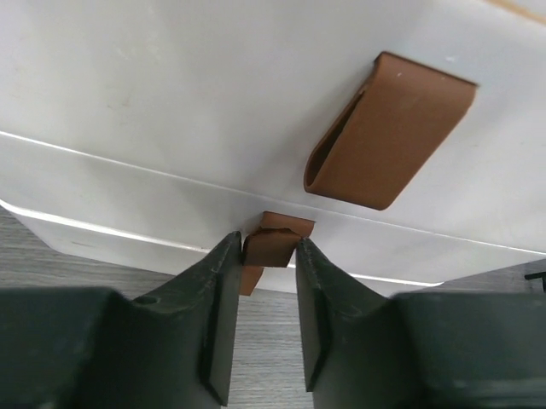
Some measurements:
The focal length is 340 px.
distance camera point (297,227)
12.8 cm.

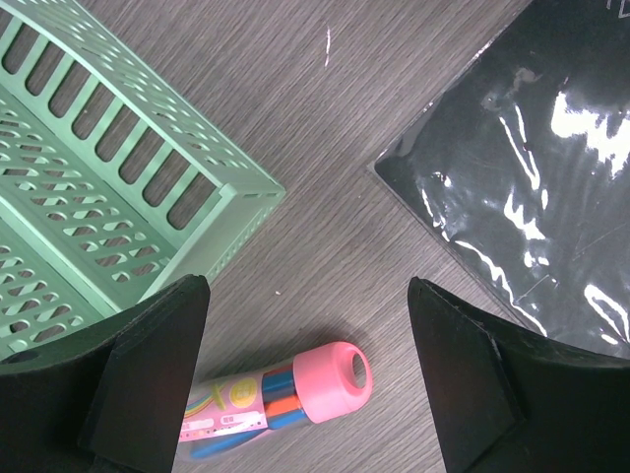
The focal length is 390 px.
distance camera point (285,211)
25.4 cm.

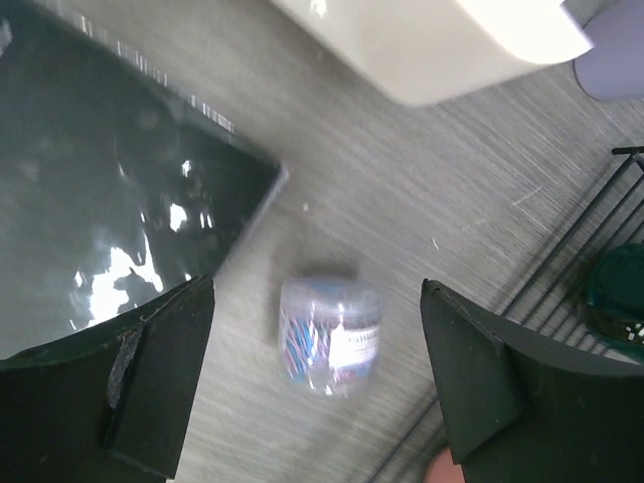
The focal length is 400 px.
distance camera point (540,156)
28.5 cm.

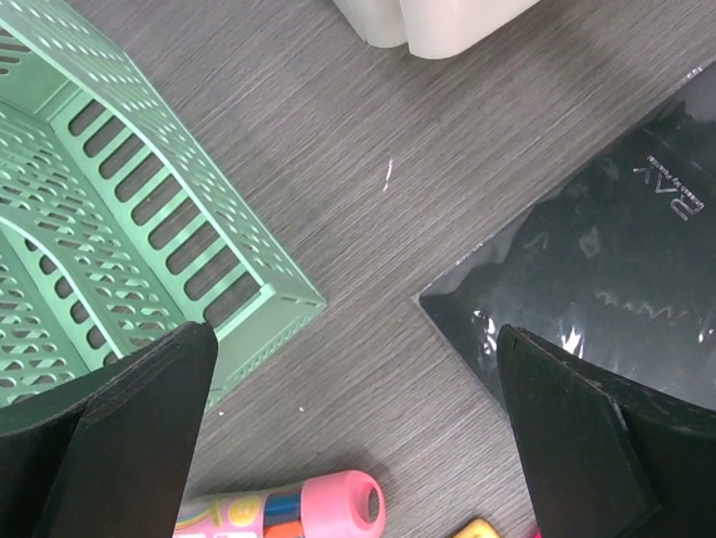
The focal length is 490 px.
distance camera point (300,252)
32.5 cm.

